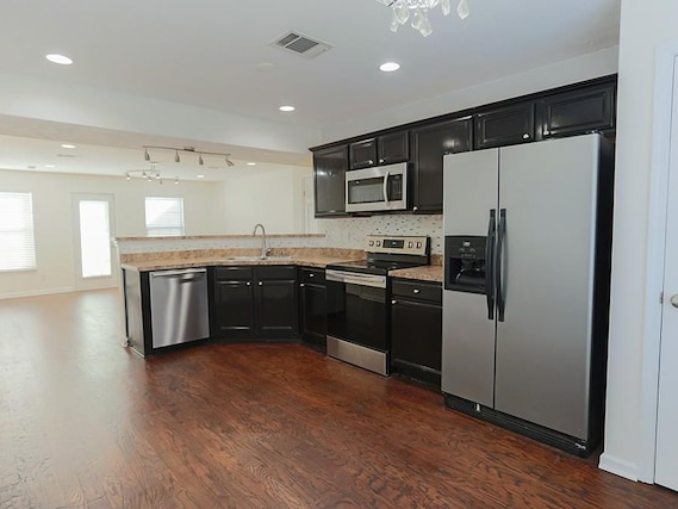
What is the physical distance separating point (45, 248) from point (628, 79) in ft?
30.9

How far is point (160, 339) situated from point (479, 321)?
3.16 m

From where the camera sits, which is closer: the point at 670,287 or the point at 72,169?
the point at 670,287

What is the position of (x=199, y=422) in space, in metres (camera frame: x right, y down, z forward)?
(-0.94, 1.13, 2.73)

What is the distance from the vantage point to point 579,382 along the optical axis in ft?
7.45

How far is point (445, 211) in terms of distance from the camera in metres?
2.86

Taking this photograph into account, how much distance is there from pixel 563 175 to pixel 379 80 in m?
1.79

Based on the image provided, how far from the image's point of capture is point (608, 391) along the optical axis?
2210mm

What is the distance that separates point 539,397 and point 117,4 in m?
3.28

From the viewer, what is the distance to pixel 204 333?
14.7 ft

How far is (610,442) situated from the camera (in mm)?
2195

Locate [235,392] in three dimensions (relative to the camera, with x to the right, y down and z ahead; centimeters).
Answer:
(-82, 110, 322)

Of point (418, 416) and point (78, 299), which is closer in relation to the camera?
point (418, 416)

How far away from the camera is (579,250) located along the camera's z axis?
7.35ft

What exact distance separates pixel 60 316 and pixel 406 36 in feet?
20.2

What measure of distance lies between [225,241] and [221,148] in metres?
1.19

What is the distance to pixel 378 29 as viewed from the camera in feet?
8.29

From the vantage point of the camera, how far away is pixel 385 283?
11.5ft

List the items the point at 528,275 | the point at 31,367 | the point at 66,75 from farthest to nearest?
the point at 31,367 → the point at 66,75 → the point at 528,275

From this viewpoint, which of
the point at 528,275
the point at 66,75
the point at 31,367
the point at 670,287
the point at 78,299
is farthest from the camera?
the point at 78,299

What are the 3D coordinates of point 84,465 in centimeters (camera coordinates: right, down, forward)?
(-142, 117, 226)

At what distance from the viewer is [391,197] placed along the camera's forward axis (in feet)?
12.5
